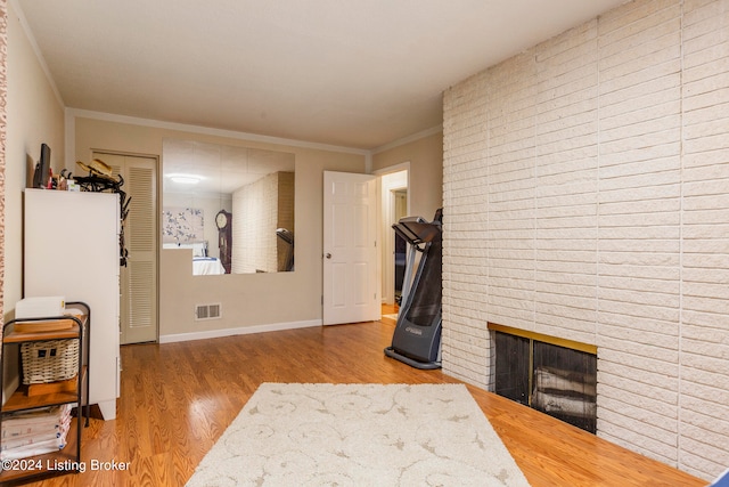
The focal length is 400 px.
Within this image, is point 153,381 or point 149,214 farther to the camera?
point 149,214

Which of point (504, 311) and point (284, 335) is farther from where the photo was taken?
point (284, 335)

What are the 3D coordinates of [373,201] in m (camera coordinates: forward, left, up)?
(5.78, -0.12, 0.61)

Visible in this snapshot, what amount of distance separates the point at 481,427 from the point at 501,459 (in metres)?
0.37

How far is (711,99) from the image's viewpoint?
1.93 metres

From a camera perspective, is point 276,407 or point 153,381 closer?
point 276,407

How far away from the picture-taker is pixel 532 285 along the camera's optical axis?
2.76m

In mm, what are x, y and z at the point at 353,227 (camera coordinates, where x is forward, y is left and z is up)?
(5613, 151, 222)

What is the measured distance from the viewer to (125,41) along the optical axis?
105 inches

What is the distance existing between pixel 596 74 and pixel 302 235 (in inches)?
149

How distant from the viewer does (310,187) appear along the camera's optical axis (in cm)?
539

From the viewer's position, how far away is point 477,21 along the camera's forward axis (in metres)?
2.43

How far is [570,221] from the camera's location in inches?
99.4

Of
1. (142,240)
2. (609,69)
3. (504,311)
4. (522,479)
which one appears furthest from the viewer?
(142,240)

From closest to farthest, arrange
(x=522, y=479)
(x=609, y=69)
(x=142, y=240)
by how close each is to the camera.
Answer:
(x=522, y=479)
(x=609, y=69)
(x=142, y=240)

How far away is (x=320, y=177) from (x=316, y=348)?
2360 millimetres

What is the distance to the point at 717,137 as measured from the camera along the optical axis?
6.26 feet

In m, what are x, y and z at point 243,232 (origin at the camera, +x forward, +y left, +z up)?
(4.79, 1.44, 0.14)

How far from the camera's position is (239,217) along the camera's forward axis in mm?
4766

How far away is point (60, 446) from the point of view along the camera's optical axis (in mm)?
2119

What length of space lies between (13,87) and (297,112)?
2346 mm

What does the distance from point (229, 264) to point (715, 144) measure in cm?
443

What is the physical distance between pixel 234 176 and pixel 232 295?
1.44 meters
